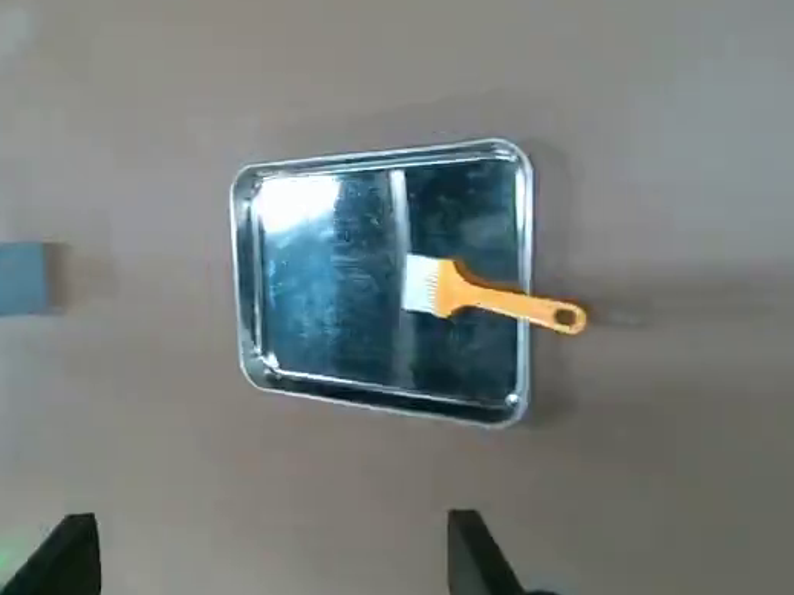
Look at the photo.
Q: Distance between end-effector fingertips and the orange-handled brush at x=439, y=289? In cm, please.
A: 31.8
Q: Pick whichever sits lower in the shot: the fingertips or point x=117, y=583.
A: point x=117, y=583
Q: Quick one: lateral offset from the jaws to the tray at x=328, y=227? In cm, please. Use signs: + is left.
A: -2.2
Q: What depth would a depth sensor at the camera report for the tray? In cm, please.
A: 50.6
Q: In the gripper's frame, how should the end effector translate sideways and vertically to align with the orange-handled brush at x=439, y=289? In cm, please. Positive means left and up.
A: (-10.5, 3.3)
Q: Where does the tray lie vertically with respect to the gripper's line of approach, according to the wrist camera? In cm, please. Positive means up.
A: 8.1
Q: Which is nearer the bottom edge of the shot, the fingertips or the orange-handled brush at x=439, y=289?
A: the fingertips
